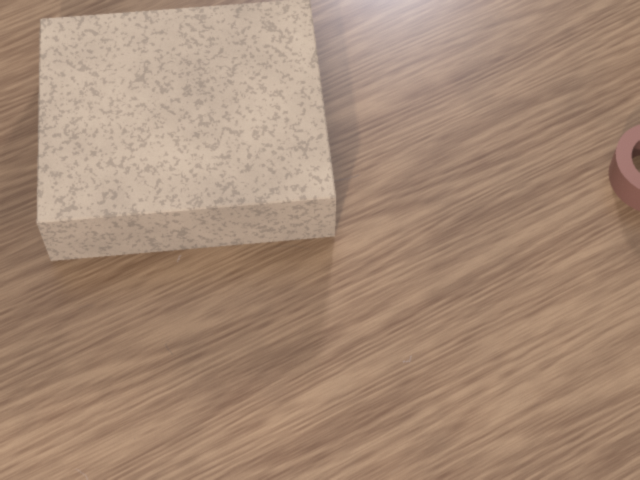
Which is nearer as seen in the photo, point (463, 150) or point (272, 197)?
point (272, 197)

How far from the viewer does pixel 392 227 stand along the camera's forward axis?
0.670 meters

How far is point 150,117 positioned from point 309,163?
0.091 meters

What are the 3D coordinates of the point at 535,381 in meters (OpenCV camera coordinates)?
(0.111, 0.073, 0.624)

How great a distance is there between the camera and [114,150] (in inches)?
25.39

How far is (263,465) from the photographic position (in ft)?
1.969

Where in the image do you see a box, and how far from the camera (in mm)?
[181, 130], 652 mm

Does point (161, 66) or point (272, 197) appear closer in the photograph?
point (272, 197)

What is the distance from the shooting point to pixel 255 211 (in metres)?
0.635

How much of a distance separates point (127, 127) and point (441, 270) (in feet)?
0.611

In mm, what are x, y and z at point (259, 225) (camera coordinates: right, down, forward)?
(-32, -8, 648)

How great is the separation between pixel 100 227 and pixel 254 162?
8.7 cm

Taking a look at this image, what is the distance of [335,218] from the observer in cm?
65.0

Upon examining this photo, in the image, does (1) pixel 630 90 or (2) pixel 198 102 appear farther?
(1) pixel 630 90

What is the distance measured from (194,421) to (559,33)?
32.9 cm

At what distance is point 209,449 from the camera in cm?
60.4

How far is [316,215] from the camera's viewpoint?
25.39 inches

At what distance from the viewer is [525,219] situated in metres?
0.673
